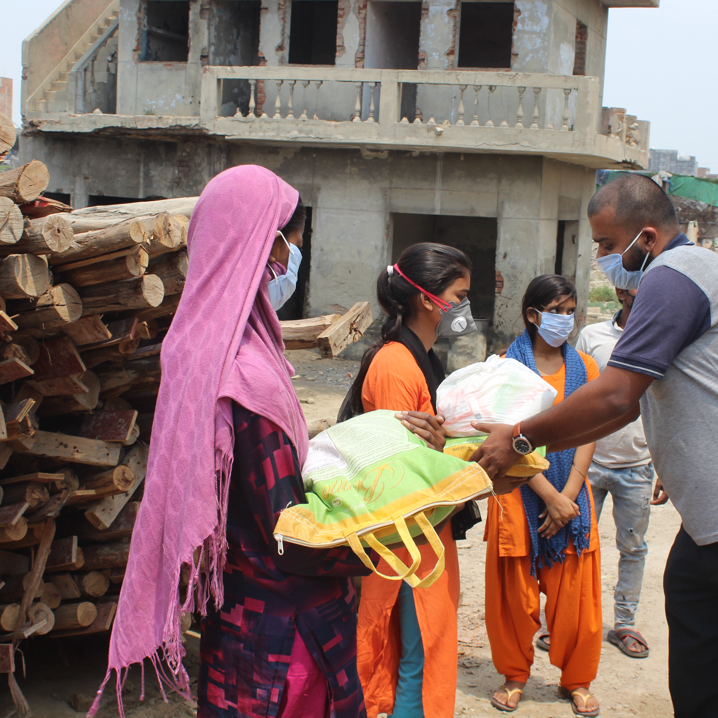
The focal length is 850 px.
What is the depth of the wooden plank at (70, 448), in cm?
339.5
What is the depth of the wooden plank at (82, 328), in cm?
326.0
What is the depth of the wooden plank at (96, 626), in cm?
366.6
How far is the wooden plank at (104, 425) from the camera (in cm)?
356.1
